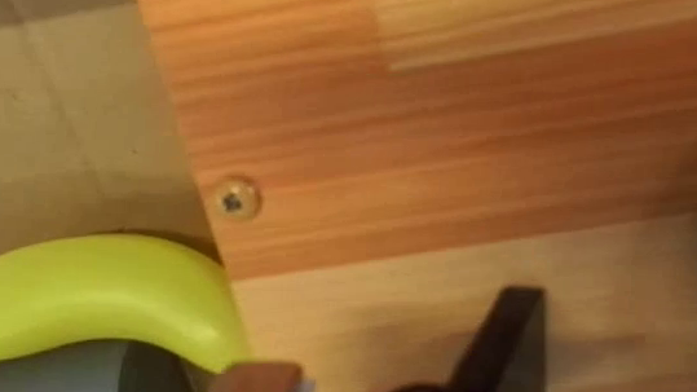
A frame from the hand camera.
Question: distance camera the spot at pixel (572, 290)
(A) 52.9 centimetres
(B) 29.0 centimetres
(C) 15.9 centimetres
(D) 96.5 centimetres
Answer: C

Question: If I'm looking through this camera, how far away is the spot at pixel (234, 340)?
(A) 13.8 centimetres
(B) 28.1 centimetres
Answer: B

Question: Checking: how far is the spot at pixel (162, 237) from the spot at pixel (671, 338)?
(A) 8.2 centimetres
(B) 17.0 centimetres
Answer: B

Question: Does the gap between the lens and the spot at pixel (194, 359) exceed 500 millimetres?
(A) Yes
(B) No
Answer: B

